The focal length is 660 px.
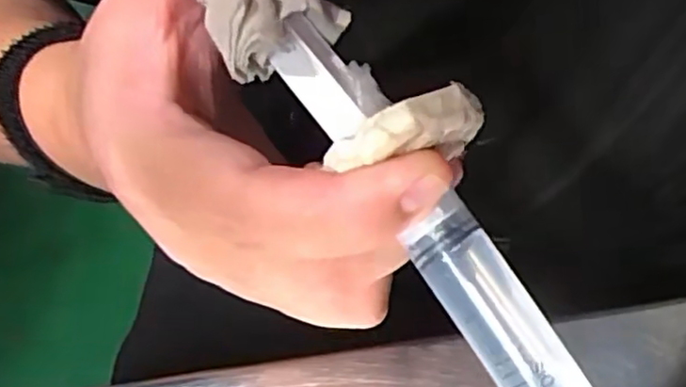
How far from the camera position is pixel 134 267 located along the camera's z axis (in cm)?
120.7

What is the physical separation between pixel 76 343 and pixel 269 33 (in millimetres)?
1151

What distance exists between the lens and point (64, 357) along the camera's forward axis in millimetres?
1155

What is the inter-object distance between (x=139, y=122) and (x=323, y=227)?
5.5 cm

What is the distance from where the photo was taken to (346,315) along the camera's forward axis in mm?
173

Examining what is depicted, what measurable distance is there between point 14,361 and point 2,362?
0.066ft

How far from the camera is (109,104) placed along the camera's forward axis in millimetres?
163

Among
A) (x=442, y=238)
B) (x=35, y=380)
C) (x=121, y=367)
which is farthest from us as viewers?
(x=35, y=380)

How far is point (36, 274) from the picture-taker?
1.226 meters

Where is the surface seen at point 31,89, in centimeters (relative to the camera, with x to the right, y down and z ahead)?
(-10.2, -3.3, 23.2)

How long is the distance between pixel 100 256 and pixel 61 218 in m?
0.101

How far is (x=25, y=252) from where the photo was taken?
124.7 cm

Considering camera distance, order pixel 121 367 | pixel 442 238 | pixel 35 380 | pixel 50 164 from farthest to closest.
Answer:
pixel 35 380
pixel 121 367
pixel 50 164
pixel 442 238

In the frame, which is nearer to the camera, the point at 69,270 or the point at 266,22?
the point at 266,22

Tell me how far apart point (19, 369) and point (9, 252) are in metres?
0.223

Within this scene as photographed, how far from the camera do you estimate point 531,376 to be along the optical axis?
0.422 feet

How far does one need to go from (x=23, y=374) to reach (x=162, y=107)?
115.5 cm

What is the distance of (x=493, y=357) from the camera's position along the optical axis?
134mm

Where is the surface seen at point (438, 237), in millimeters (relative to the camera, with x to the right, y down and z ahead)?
(20, 9, 136)

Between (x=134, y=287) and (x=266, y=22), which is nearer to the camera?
(x=266, y=22)

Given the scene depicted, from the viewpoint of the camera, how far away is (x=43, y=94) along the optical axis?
0.231 m

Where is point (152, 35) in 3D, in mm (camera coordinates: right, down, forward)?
(-44, -37, 164)

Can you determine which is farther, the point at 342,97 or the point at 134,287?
the point at 134,287
